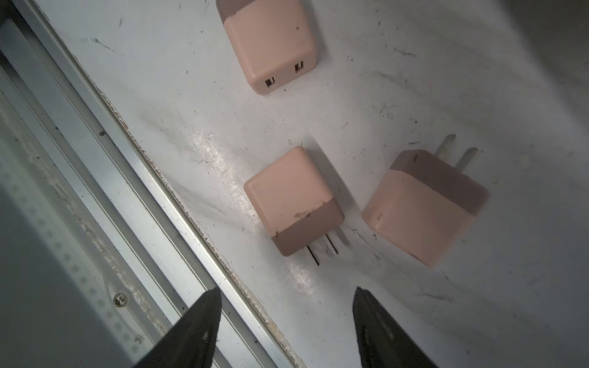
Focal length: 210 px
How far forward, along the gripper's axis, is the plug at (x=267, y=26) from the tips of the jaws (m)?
roughly 0.064 m

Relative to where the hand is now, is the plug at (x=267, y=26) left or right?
left

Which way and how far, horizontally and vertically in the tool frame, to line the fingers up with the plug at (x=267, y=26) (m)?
left by 0.012 m, up by 0.108 m

